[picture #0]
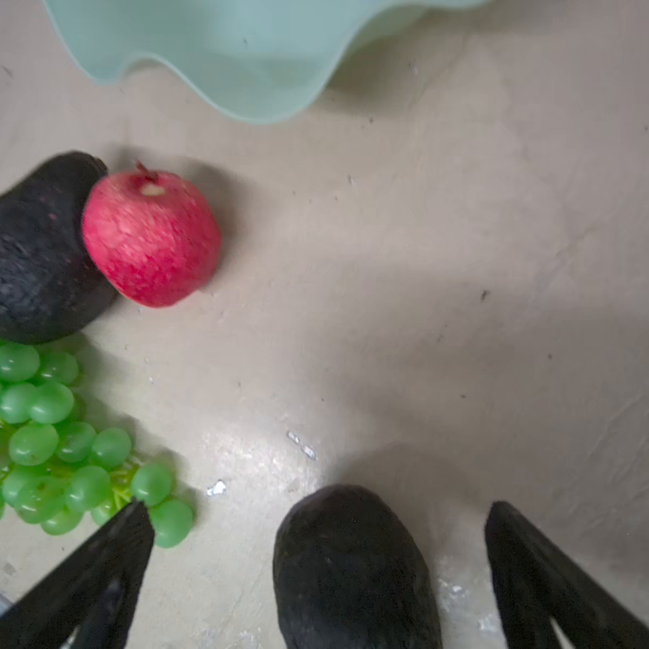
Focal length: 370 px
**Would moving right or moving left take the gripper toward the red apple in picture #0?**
Left.

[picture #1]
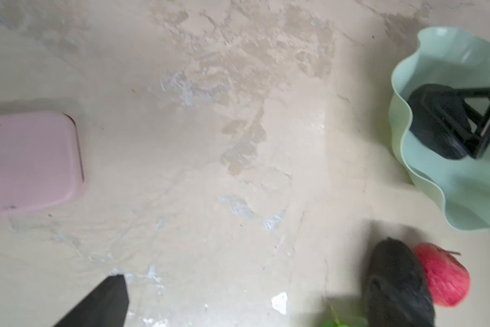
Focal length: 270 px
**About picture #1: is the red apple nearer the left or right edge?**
Right.

